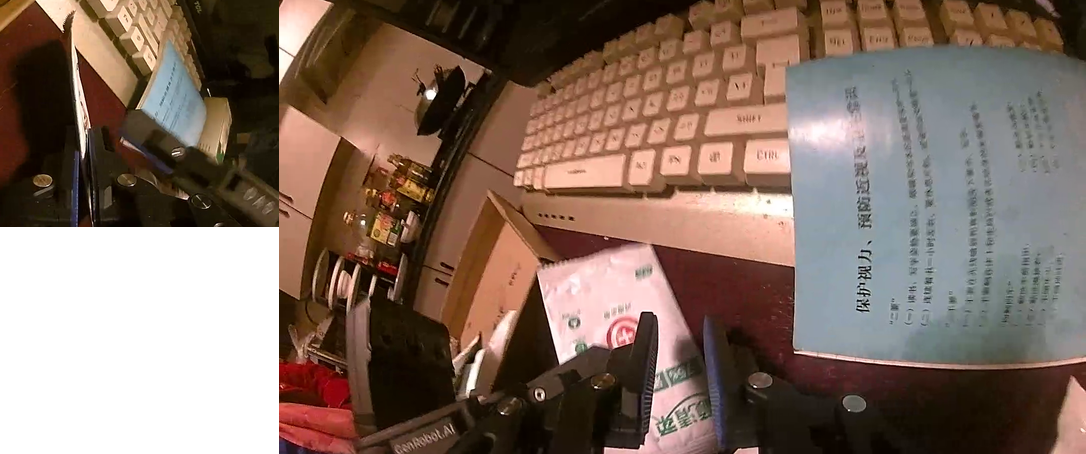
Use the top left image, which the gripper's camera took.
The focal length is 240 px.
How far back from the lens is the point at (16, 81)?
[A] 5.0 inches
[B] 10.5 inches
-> [A] 5.0 inches
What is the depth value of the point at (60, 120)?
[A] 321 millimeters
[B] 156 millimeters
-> [B] 156 millimeters
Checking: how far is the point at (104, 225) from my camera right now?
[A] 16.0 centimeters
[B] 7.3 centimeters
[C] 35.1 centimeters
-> [B] 7.3 centimeters
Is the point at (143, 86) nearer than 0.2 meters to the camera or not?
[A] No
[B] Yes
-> [A] No
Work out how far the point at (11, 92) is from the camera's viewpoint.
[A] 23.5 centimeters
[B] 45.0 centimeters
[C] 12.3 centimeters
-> [C] 12.3 centimeters
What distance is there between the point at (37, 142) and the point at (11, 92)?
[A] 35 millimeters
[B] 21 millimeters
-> [A] 35 millimeters
